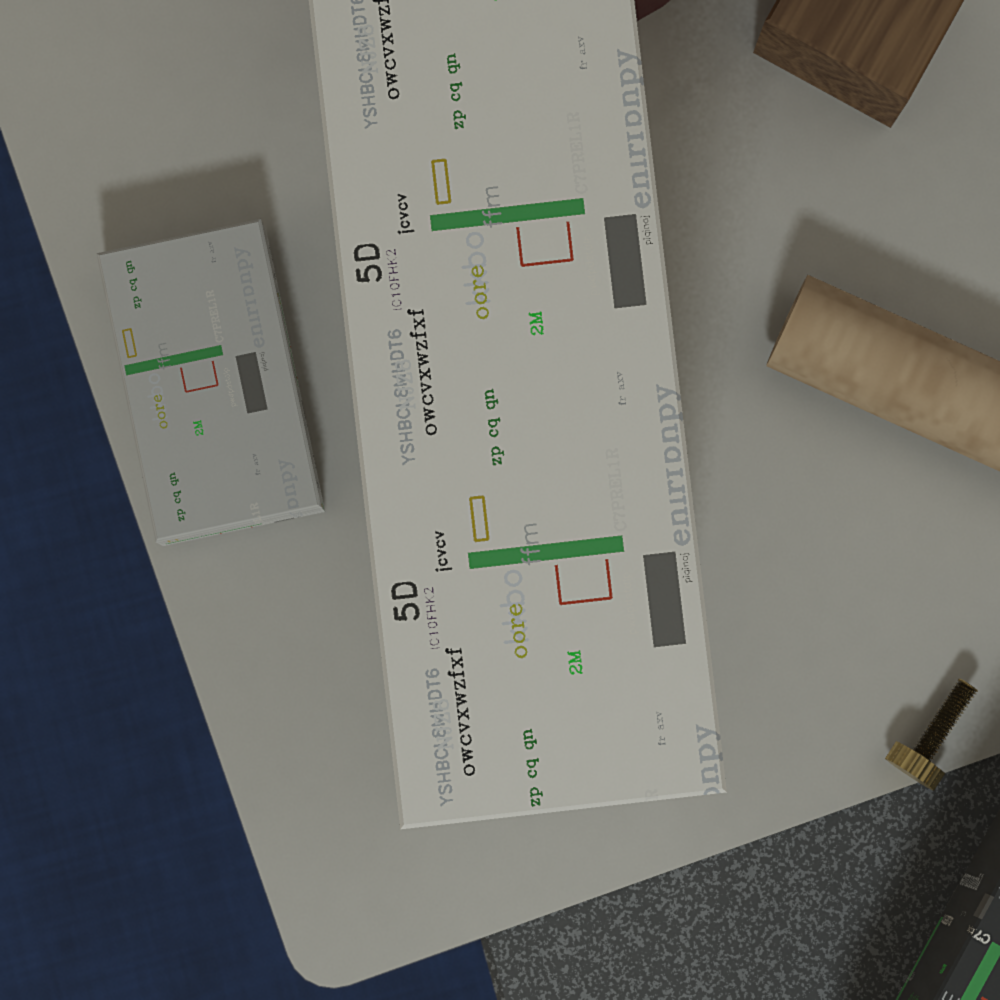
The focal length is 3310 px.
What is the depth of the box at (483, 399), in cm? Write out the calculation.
Real size ≈ 6.0 cm
Edge pixels: (354, 414), (677, 379)
Size in the image = √((677 - 354)² + (414 - 379)²) = 325 px
Depth = focal length × real size / size in the image = 3310 × 6.0 / 325 = 61.1 cm
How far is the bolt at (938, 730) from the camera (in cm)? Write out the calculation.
Real size ≈ 2.8 cm
Edge pixels: (908, 775), (969, 684)
Size in the image = √((969 - 908)² + (775 - 684)²) = 110 px
Depth = focal length × real size / size in the image = 3310 × 2.8 / 110 = 84.3 cm
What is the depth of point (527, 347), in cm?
60.8
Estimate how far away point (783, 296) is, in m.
0.831
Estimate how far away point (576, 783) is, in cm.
60.3
